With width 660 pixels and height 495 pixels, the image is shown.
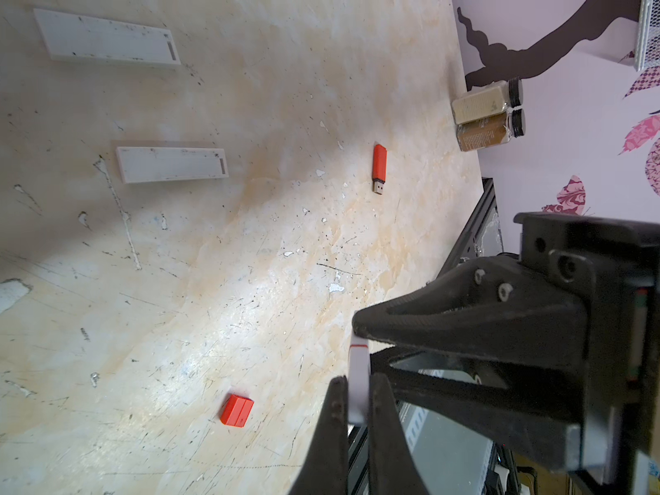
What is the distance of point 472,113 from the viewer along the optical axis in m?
0.464

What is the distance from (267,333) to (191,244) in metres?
0.085

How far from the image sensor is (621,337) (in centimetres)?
8.1

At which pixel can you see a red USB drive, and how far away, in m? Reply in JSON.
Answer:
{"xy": [380, 170], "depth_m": 0.314}

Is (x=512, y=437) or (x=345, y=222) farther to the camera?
(x=345, y=222)

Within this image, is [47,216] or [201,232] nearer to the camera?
[47,216]

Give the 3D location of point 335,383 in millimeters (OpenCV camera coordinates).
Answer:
(2, 40, 90)

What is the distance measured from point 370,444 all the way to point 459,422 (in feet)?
0.178

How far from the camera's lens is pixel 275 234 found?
0.737 feet

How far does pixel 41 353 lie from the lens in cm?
13.9

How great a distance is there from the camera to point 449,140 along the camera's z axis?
47.4 cm

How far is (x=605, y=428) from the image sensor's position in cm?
8.7

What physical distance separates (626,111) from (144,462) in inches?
31.01

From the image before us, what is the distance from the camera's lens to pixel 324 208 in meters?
0.262

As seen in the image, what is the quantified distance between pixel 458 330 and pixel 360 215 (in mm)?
211

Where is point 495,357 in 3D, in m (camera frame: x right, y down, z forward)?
(0.058, 0.036, 0.094)

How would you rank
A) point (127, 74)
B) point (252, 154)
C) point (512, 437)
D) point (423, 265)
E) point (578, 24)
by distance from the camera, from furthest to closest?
point (578, 24) > point (423, 265) > point (252, 154) > point (127, 74) > point (512, 437)

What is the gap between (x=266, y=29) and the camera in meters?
0.214
